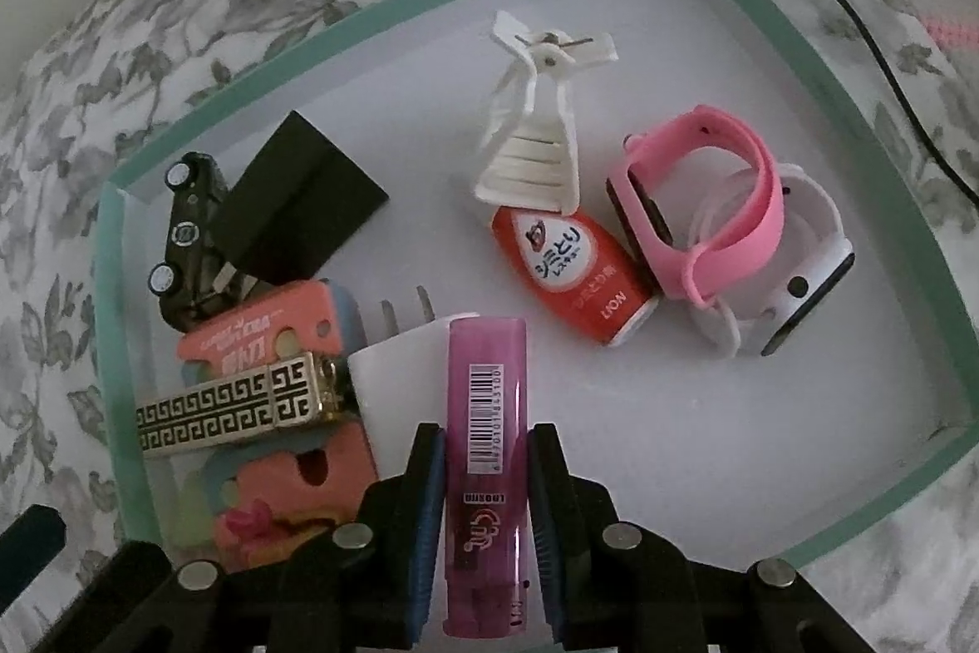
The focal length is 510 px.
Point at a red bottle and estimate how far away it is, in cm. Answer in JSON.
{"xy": [578, 271], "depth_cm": 14.0}
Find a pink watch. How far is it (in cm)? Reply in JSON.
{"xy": [694, 275], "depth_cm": 11.8}
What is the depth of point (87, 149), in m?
0.238
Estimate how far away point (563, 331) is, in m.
0.157
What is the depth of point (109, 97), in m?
0.261
